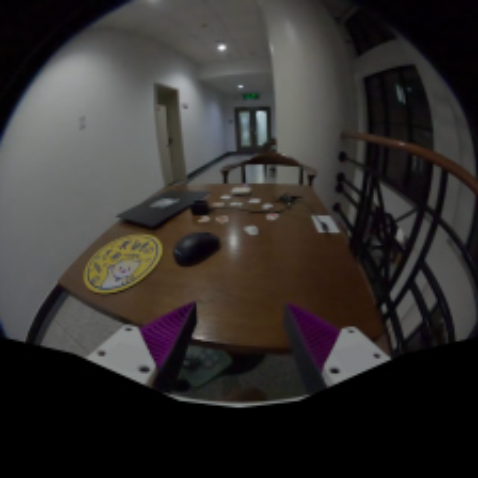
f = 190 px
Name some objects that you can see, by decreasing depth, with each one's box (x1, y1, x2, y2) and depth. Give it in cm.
wooden chair: [220, 152, 316, 186]; 136.5 cm
black laptop: [117, 190, 209, 228]; 57.5 cm
small black box: [190, 201, 209, 216]; 55.5 cm
yellow round mouse pad: [83, 235, 162, 294]; 36.5 cm
black computer mouse: [173, 233, 220, 267]; 36.5 cm

